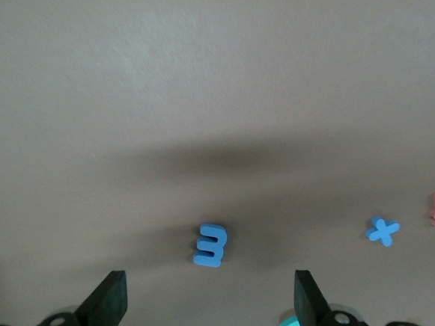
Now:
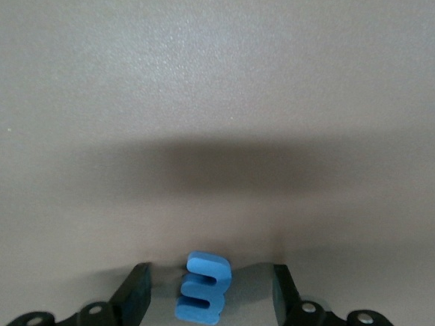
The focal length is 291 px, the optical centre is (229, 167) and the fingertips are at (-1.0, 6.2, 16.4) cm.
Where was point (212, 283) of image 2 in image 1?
[215, 241]
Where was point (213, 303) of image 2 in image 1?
[216, 253]
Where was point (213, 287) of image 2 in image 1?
[216, 243]
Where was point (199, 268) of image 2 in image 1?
[207, 232]
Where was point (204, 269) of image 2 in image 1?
[210, 233]
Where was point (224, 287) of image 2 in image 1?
[223, 243]
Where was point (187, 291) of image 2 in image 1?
[200, 246]
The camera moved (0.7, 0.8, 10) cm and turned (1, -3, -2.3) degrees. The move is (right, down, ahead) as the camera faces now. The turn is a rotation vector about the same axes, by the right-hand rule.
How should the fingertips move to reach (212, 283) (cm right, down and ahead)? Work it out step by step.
Match in image 1: (215, 241)
Lens distortion: small
Without the rotation = (215, 241) rotated by (-1, 3, 2.3) degrees = (227, 246)
Parallax in y = 246 - 283 = -37 px
Pixels from centre = 246 - 167 = 79 px
Depth = (focal length × move down - pixels from centre × move ahead) / parallax = (291 × 0.8 - 79 × 10) / (-37) = (232.8 - 790) / (-37) = -557.2 / (-37) = 15.1 cm
Right of the camera = (x - centre x) × depth / focal length = (212 - 229) × 15.1 / 291 = -0.9 cm
Down from the camera = (y - centre y) × depth / focal length = (283 - 167) × 15.1 / 291 = 6.0 cm
From the fingertips = (right, down, depth) - fingertips = (-0.9, 6.0, 15.1) - (-1.0, 6.2, 16.4) = (0.1, -0.2, -1.3) cm
If I closed now, would that point be between the fingertips? yes
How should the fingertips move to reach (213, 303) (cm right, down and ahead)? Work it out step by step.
Match in image 1: (216, 253)
Lens distortion: small
Without the rotation = (216, 253) rotated by (-1, 3, 2.3) degrees = (228, 258)
Parallax in y = 258 - 303 = -45 px
Pixels from centre = 258 - 167 = 91 px
Depth = (focal length × move down - pixels from centre × move ahead) / parallax = (291 × 0.8 - 91 × 10) / (-45) = (232.8 - 910) / (-45) = -677.2 / (-45) = 15.0 cm
Right of the camera = (x - centre x) × depth / focal length = (213 - 229) × 15.0 / 291 = -0.8 cm
Down from the camera = (y - centre y) × depth / focal length = (303 - 167) × 15.0 / 291 = 7.0 cm
From the fingertips = (right, down, depth) - fingertips = (-0.8, 7.0, 15.0) - (-1.0, 6.2, 16.4) = (0.2, 0.8, -1.4) cm
If I closed now, would that point be between the fingertips? yes
